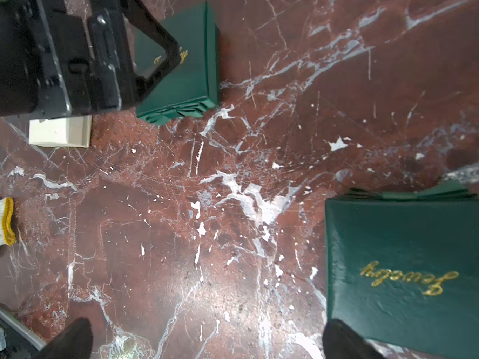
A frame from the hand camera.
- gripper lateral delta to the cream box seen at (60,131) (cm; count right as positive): -18.5
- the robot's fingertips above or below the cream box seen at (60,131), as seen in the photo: below
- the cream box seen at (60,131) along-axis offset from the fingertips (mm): 238
